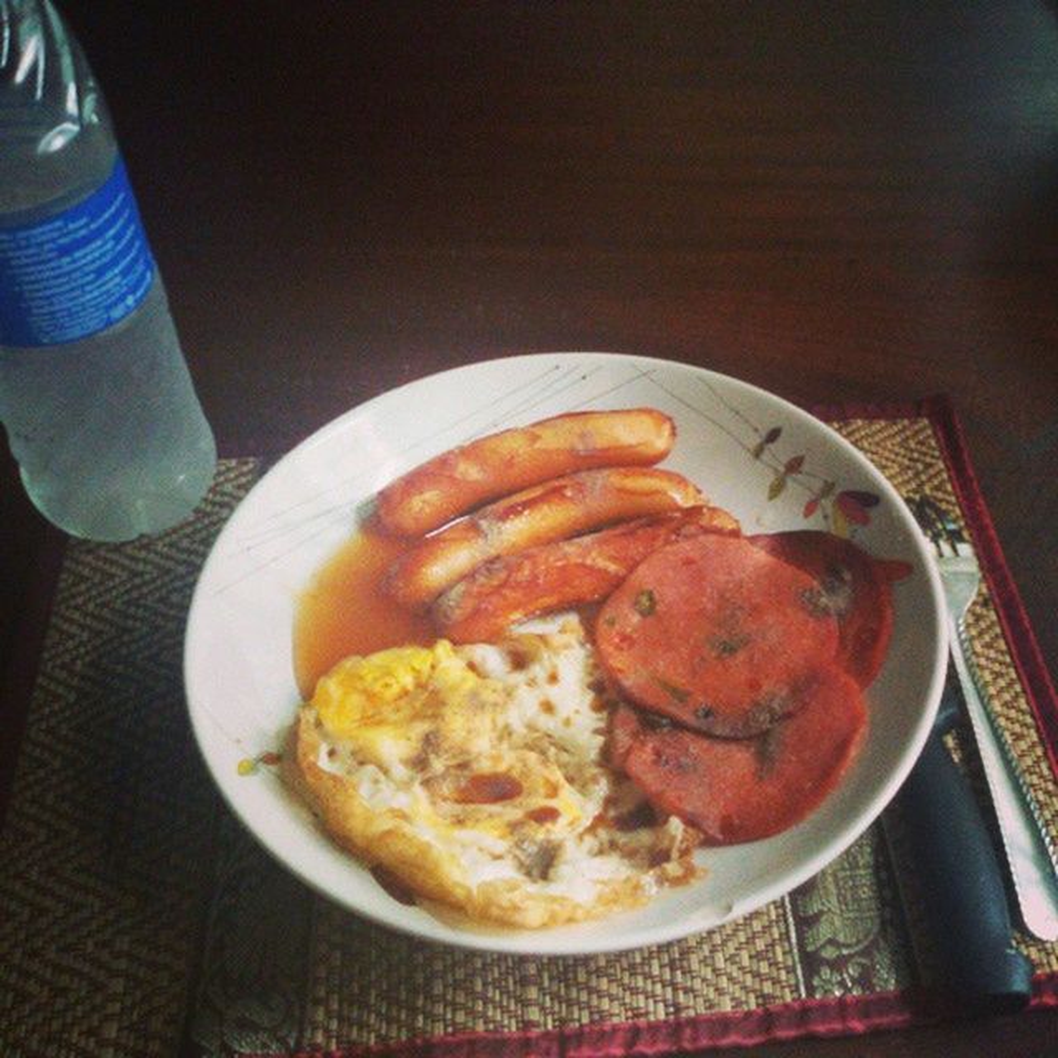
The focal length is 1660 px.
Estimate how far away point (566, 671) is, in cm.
49.6
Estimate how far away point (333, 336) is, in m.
0.648
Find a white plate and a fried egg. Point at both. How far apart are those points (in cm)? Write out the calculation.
White plate: pixel (463, 412), depth ≈ 56.7 cm
Fried egg: pixel (486, 781), depth ≈ 47.3 cm
Offset in the image plane ≈ 11.2 cm
Depth offset = 56.7 − 47.3 = 9.4 cm
Total distance = √(offset in the image plane² + depth offset²) = √(11.2² + 9.4²) = 14.6 cm
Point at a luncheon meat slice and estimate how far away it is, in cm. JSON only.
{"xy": [752, 764], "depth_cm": 47.8}
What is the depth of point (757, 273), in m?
0.665
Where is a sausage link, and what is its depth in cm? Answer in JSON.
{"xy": [536, 523], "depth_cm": 53.4}
